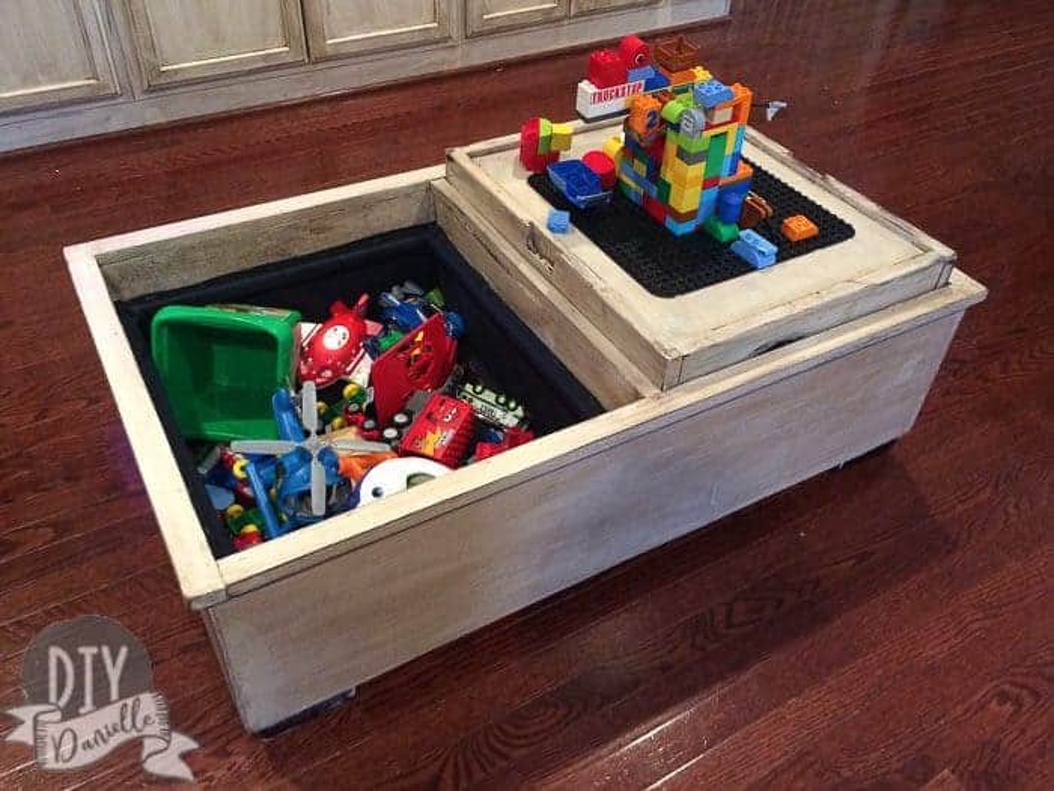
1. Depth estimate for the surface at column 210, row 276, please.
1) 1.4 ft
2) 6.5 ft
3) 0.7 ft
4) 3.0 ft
2
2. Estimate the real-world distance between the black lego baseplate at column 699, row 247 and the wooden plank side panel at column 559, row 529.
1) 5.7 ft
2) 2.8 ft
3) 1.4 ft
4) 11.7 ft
3
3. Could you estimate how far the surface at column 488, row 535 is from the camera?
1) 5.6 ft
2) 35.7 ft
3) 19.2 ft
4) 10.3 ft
1
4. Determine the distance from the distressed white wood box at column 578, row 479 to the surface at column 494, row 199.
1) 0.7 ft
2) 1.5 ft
2
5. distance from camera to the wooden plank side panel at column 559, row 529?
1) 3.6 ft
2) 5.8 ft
2
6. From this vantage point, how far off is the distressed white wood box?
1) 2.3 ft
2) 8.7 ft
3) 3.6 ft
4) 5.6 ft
4
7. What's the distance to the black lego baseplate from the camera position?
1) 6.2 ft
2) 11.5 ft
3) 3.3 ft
1
